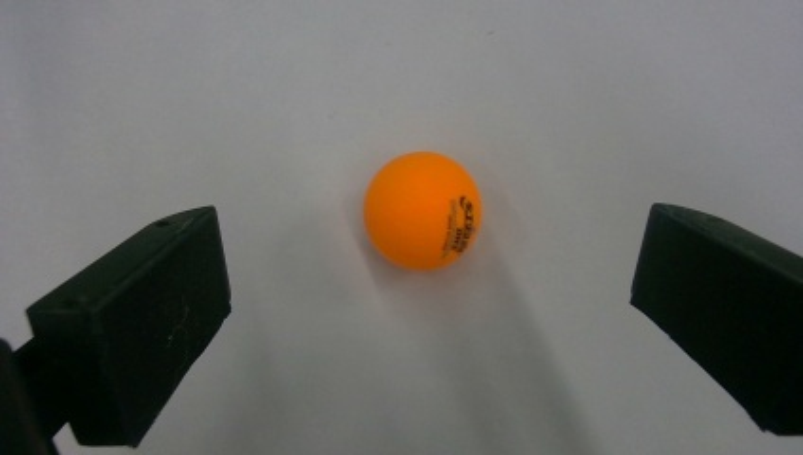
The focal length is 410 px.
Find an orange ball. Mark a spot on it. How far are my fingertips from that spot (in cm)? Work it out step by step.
Where the fingertips would meet: at (433, 251), depth ≈ 11.2 cm
Orange ball: at (423, 209), depth ≈ 12.5 cm
Forward = object depth - fingertip depth = 12.5 - 11.2 = 1.3 cm
Right of the fingertips ≈ -0.2 cm
Down from the fingertips ≈ -1.2 cm
Distance = √(forward² + right² + down²) = √(1.3² + (-0.2)² + (-1.2)²) = 1.8 cm
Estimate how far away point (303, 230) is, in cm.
16.2
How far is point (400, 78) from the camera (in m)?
0.180
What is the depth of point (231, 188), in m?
0.167
